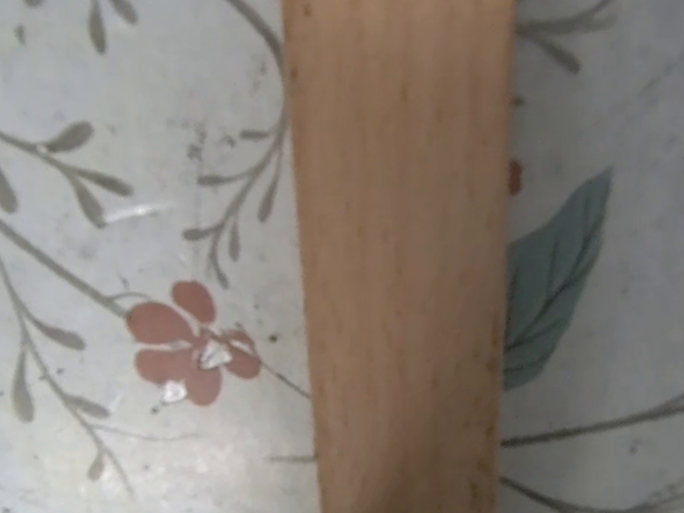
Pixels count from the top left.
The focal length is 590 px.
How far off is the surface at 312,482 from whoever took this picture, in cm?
I'd say 9.4 centimetres.
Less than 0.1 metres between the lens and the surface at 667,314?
yes
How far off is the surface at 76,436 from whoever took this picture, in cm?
Depth: 9.8 centimetres.
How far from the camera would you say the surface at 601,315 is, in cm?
Looks like 8.2 centimetres.
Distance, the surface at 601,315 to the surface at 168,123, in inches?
Roughly 2.6 inches.
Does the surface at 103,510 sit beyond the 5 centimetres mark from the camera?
yes
